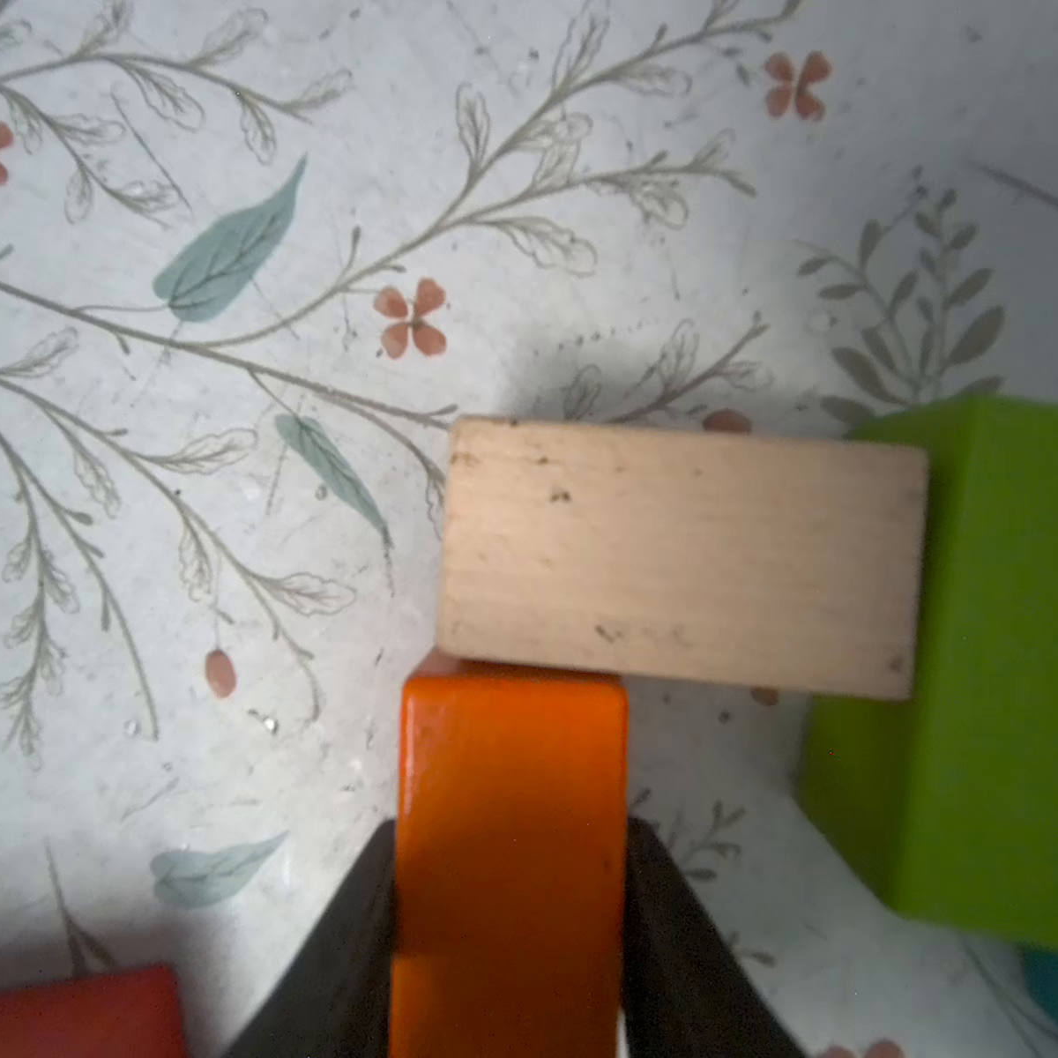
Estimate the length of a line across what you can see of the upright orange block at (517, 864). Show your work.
Physical span ≈ 2.9 cm
Edges: (396, 861), (625, 867)
Apparent span = √((625 - 396)² + (867 - 861)²) = 229 px
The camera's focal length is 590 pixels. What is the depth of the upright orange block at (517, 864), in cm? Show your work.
Distance = focal length · physical span / apparent span = 590 · 2.9 / 229 = 7.5 cm
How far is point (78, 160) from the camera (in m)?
0.110
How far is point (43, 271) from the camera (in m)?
0.110
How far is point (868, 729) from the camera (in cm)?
8.2
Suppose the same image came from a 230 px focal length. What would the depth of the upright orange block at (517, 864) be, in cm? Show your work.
Distance = focal length · physical span / apparent span = 230 · 2.9 / 229 = 2.9 cm
